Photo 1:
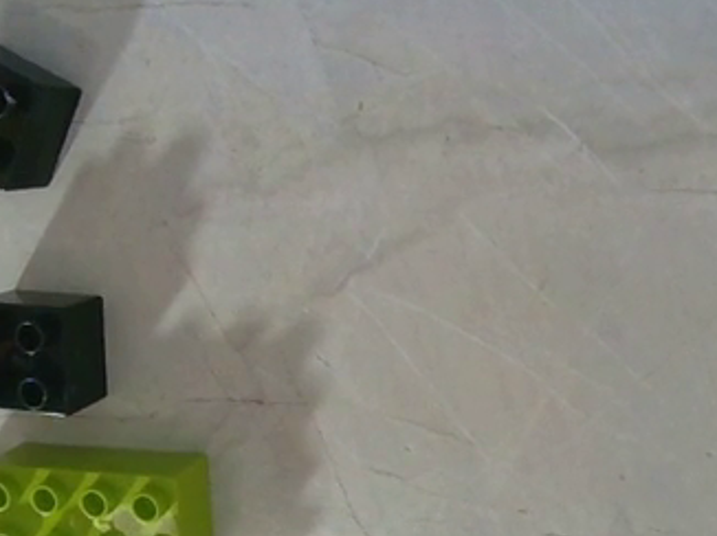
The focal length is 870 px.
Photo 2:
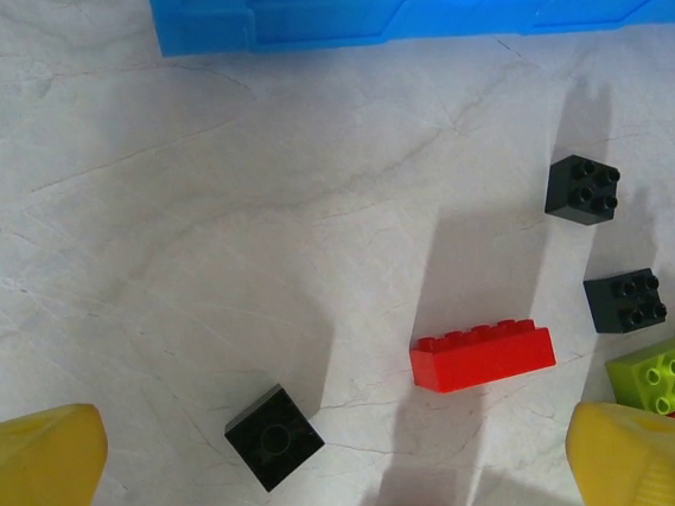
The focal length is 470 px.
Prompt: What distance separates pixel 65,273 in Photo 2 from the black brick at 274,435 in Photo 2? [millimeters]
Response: 123mm

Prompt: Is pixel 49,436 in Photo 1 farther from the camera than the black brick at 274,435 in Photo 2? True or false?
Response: true

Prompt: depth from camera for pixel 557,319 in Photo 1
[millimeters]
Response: 223mm

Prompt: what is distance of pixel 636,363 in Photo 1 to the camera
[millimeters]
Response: 218mm

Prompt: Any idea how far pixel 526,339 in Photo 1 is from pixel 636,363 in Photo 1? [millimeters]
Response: 29mm

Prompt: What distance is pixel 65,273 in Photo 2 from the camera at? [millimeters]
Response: 215mm

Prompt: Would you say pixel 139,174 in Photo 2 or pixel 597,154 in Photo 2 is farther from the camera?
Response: pixel 597,154 in Photo 2

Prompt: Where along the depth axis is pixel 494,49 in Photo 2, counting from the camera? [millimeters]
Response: 286mm

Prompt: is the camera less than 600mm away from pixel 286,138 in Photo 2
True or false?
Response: true

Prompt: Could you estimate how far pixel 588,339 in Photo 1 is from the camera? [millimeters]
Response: 221mm

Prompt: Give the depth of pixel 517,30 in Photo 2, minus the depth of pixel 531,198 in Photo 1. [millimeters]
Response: 40mm

